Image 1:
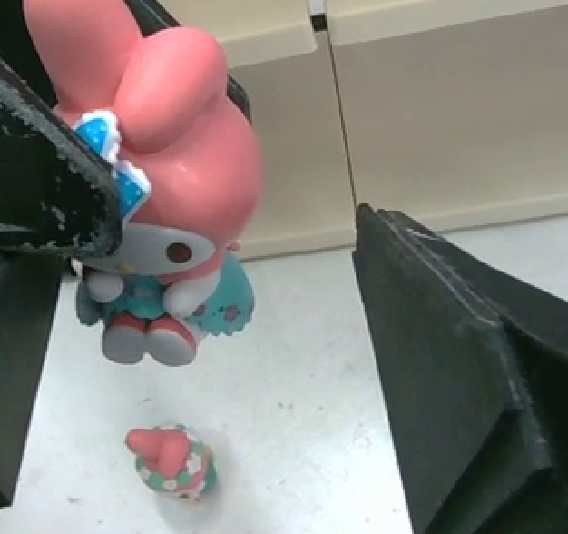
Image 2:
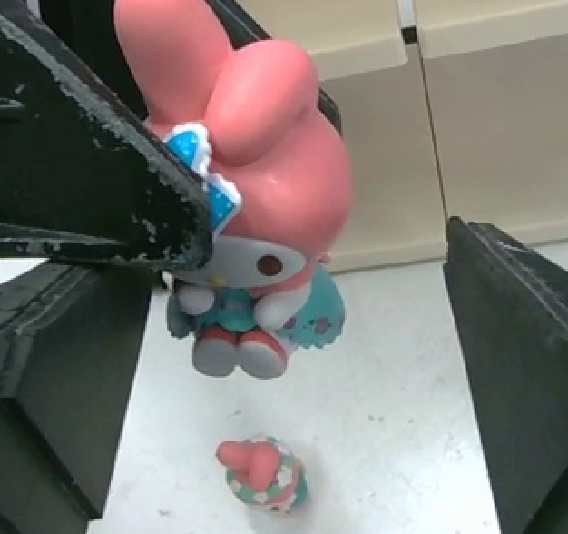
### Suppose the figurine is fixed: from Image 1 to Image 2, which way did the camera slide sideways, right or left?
left

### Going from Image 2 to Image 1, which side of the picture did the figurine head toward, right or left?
left

